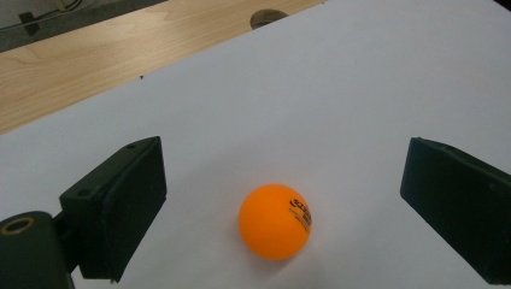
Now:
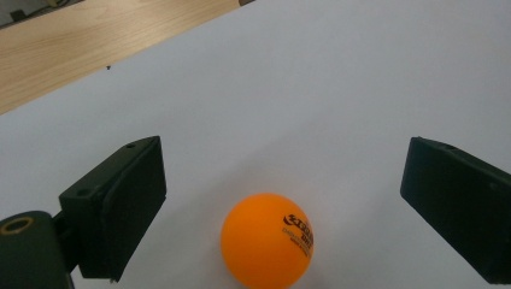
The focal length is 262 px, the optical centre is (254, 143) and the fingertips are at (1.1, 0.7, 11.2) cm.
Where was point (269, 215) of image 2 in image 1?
[277, 200]
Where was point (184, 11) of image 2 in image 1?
[204, 30]
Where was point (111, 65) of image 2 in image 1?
[144, 75]
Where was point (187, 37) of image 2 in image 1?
[208, 54]
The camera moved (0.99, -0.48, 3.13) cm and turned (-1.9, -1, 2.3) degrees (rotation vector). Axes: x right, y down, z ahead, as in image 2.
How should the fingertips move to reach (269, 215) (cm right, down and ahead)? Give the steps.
Match in image 1: (277, 200)
Lens distortion: small
With the camera's turn undone = (277, 200) rotated by (1.9, 1, -2.3) degrees = (284, 190)
Disparity in y = 190 - 215 = -25 px
Pixels from centre = 190 - 143 = 47 px
Depth = (focal length * move down - pixels from centre * move ahead) / disparity = (262 * (-0.48) - 47 * 3.13) / (-25) = (-125.76 - 147.11) / (-25) = -272.87 / (-25) = 10.9 cm
Right of the camera = (x - centre x) * depth / focal length = (269 - 254) * 10.9 / 262 = 0.6 cm
Down from the camera = (y - centre y) * depth / focal length = (215 - 143) * 10.9 / 262 = 3.0 cm
From the fingertips = (right, down, depth) - fingertips = (0.6, 3.0, 10.9) - (1.1, 0.7, 11.2) = (-0.5, 2.3, -0.3) cm
Between the fingers? no
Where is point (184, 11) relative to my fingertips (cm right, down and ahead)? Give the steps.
Match in image 1: (204, 30)
Lens distortion: small
With the camera's turn undone = (204, 30) rotated by (1.9, 1, -2.3) degrees = (203, 22)
Disparity in x = 203 - 184 = 19 px
Pixels from centre = 203 - 254 = -51 px
Depth = (focal length * move right - pixels from centre * move ahead) / disparity = (262 * 0.99 - (-51) * 3.13) / 19 = (259.38 - (-159.63)) / 19 = 419.01 / 19 = 22.1 cm
Right of the camera ≈ -5.9 cm
Down from the camera ≈ -11.3 cm
From the fingertips = (right, down, depth) - fingertips = (-5.9, -11.3, 22.1) - (1.1, 0.7, 11.2) = (-7.0, -12.0, 10.9) cm
Between the fingers? no
